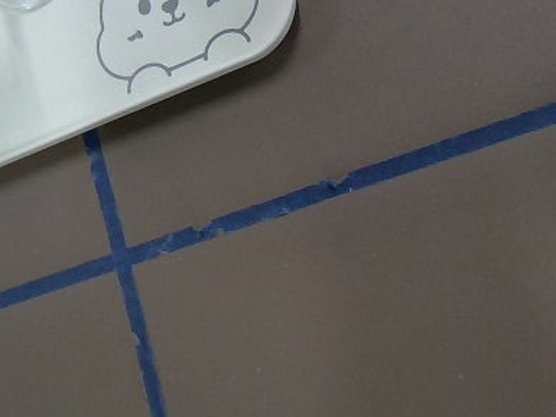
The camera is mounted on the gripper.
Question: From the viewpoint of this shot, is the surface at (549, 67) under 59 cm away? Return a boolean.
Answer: True

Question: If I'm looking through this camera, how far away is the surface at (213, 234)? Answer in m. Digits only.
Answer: 0.365

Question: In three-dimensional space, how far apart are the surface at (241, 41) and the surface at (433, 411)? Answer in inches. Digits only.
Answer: 8.4

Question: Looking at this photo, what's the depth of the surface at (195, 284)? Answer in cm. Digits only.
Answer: 36.8

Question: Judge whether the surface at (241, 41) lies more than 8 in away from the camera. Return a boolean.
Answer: True

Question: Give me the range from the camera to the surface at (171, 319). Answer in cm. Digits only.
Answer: 37.2

